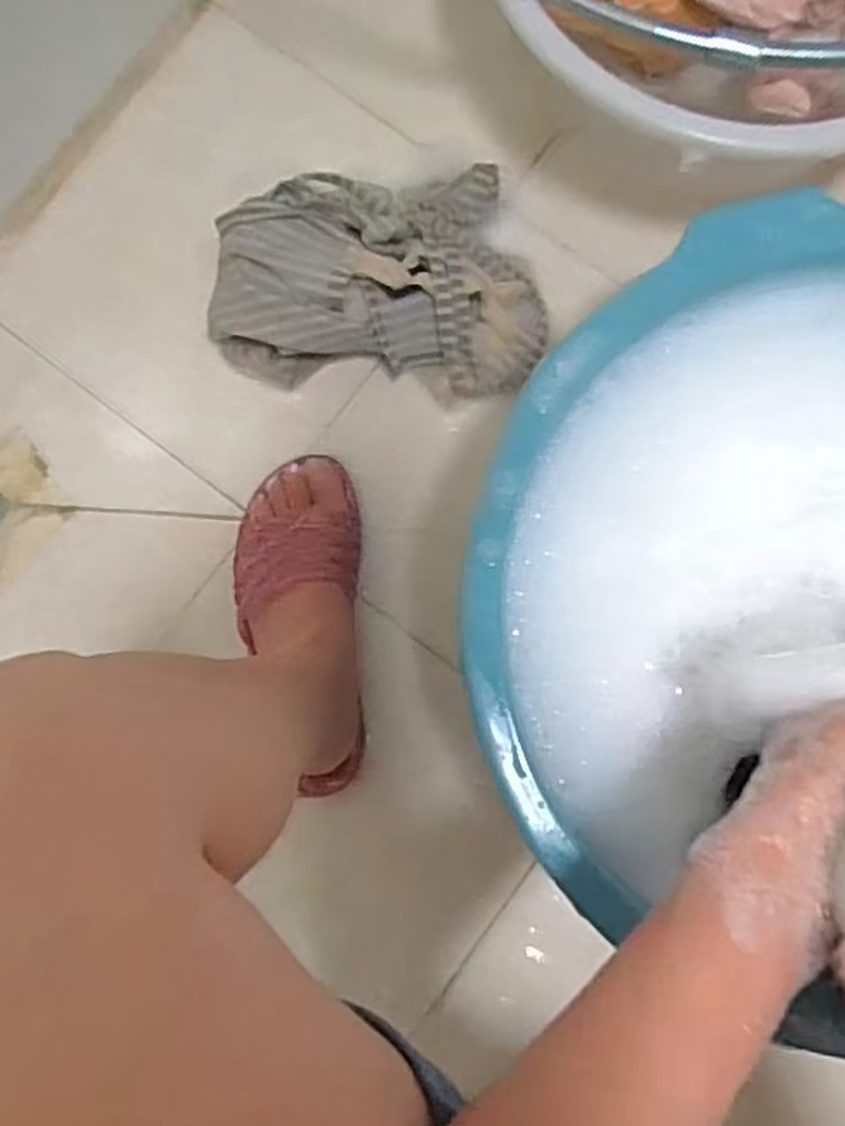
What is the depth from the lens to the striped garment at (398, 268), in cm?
59.5
